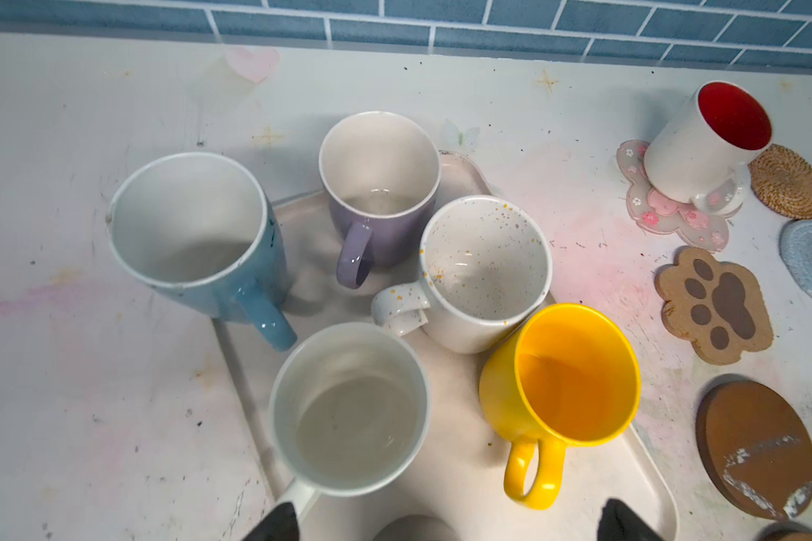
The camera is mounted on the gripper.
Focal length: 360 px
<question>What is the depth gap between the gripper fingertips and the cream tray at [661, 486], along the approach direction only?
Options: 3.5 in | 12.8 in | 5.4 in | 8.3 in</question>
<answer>5.4 in</answer>
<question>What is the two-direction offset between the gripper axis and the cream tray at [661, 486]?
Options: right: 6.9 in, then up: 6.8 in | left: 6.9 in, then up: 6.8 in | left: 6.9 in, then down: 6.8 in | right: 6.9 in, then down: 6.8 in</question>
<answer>right: 6.9 in, then down: 6.8 in</answer>
